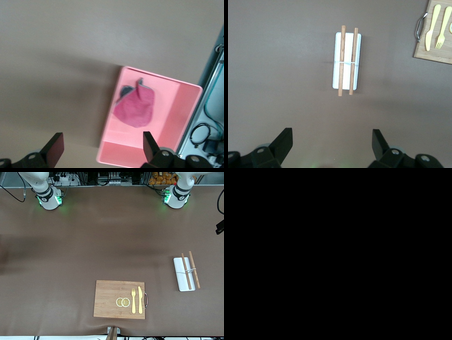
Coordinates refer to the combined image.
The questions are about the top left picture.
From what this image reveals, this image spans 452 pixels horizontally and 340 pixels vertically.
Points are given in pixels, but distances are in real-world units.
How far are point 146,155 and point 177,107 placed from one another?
1.327 feet

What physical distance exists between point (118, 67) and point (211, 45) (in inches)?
13.08

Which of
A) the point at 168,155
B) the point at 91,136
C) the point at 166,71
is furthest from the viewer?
the point at 91,136

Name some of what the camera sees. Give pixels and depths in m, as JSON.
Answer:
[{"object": "cloth", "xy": [136, 107], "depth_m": 0.465}]

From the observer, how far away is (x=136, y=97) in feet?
1.559

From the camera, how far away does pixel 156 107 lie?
0.510 metres

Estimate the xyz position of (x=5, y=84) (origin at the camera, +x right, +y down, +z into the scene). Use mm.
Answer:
(-367, 1, 457)

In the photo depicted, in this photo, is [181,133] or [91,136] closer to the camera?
[181,133]

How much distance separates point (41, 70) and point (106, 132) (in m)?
0.321

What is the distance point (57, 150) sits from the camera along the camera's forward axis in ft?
0.434

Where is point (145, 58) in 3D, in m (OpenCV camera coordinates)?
(0.114, -0.091, 0.467)

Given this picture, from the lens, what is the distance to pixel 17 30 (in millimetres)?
421

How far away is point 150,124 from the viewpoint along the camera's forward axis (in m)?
0.526

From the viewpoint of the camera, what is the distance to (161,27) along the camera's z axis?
0.446 meters

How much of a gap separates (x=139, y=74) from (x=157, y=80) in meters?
0.069

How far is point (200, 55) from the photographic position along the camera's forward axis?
1.563 ft

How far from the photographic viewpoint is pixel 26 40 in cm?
42.9

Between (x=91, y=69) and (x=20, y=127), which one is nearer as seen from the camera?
(x=91, y=69)
